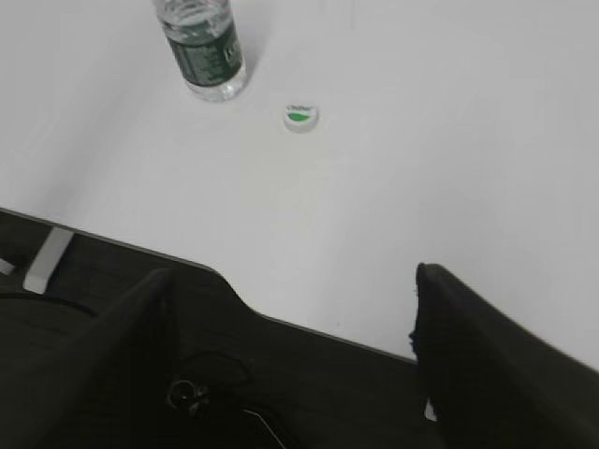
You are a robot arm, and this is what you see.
How far in front of the end effector tip, along its axis, is the bottle located at (198,27)? Measure in millimeters. Roughly is fine. Number only.

289

How much lateral travel brings the tool tip in line with the bottle located at (198,27)? Measure in millimeters. Roughly is fine.

left 71

In the gripper frame, where vertically is the bottle located at (198,27) compared with the gripper's line of pointing? Measure in millimeters. Roughly is fine.

up 52

